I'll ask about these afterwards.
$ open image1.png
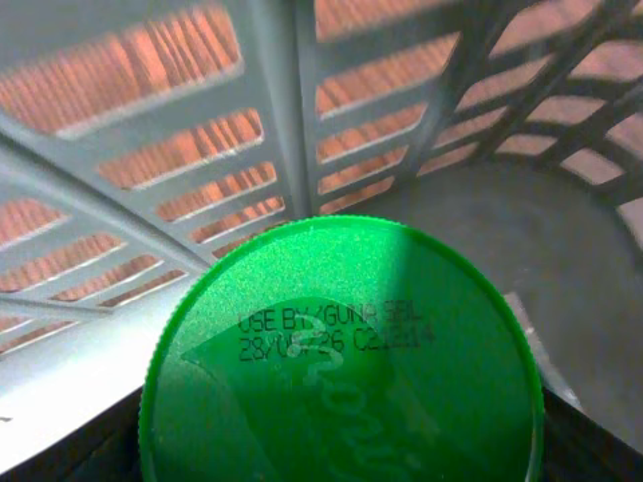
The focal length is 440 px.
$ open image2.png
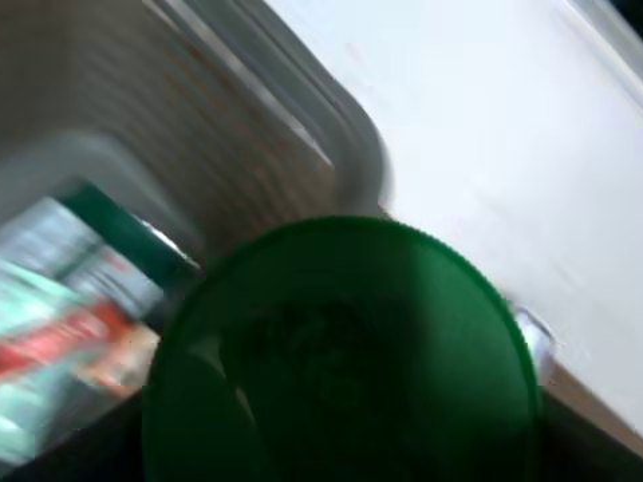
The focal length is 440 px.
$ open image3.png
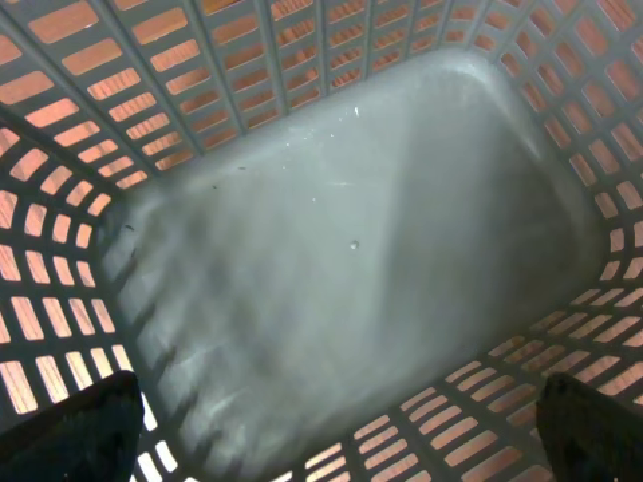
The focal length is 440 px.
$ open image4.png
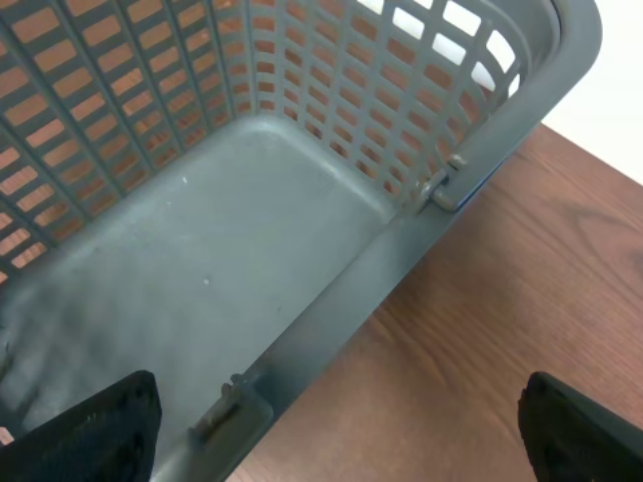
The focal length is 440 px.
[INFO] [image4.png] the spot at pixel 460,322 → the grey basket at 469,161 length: 30 centimeters
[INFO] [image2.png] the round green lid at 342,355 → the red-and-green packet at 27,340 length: 38 centimeters
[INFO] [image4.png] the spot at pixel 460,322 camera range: 43 centimeters
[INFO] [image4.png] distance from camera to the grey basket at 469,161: 16 centimeters
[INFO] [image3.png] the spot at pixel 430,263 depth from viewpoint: 30 centimeters
